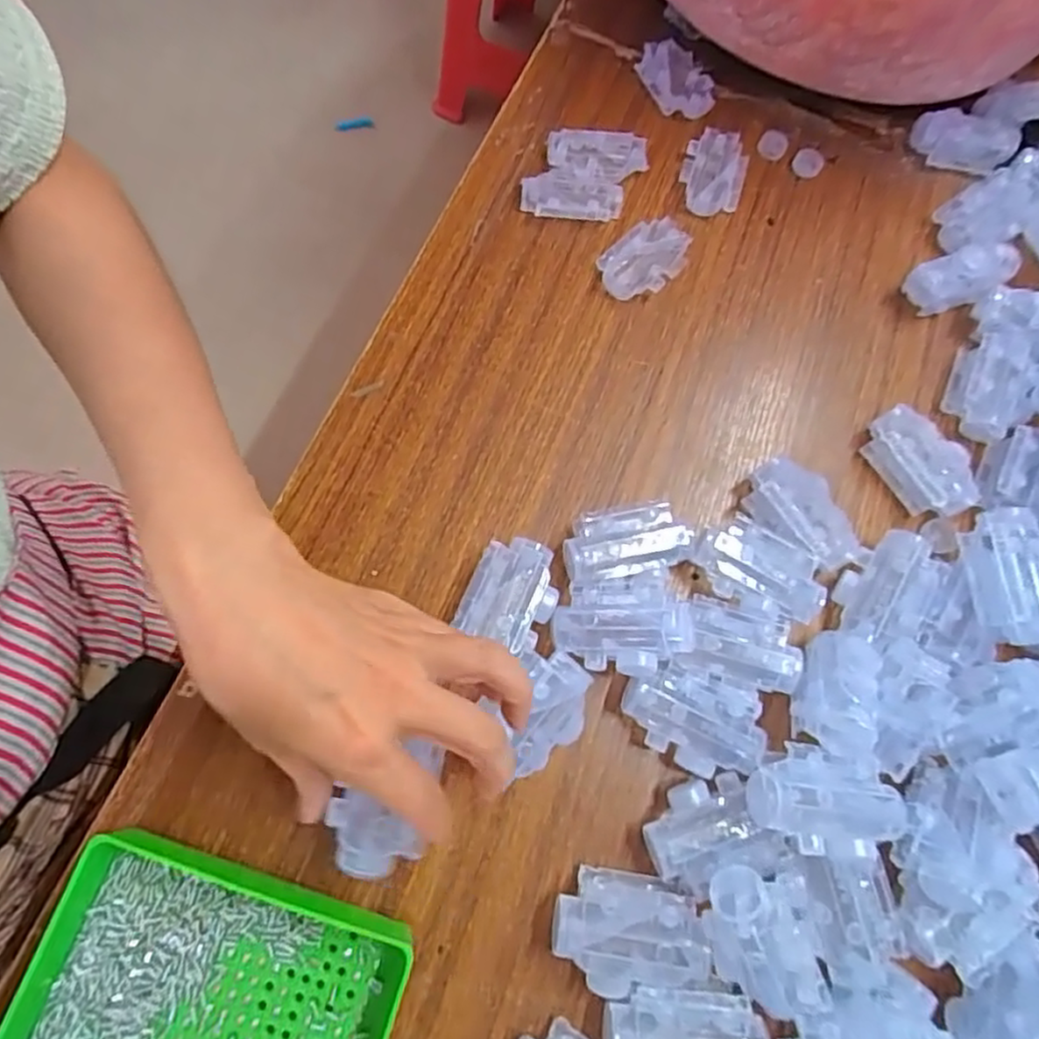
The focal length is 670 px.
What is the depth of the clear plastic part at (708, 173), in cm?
48.2
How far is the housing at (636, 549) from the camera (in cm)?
37.1
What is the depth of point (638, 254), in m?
0.447
